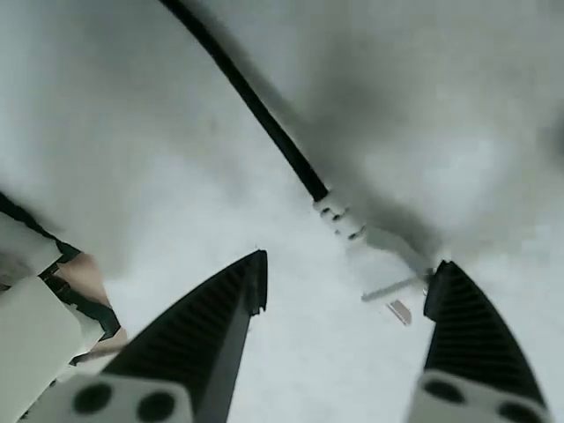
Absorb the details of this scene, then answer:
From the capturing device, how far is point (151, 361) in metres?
0.083

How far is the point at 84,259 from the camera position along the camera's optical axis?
0.602 feet

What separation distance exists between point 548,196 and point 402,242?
0.041 m

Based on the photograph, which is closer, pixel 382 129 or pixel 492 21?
pixel 492 21

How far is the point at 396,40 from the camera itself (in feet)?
0.327

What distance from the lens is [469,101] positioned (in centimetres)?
10.2

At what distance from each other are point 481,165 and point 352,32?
1.97 inches

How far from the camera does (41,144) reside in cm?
15.2

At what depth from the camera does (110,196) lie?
0.516ft

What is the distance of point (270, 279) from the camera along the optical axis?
0.518ft

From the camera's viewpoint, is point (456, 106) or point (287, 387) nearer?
point (456, 106)

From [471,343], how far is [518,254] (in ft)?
0.160

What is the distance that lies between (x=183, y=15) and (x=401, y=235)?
9.3cm

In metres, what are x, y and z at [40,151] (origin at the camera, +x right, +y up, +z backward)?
(-0.090, 0.021, -0.154)

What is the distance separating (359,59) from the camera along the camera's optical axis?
105 mm

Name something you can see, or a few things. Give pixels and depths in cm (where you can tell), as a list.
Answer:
- white two-prong plug (356, 233): 12.6 cm
- black cable (256, 107)

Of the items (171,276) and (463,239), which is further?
(171,276)

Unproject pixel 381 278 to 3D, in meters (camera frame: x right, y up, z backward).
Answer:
(0.032, -0.023, -0.125)
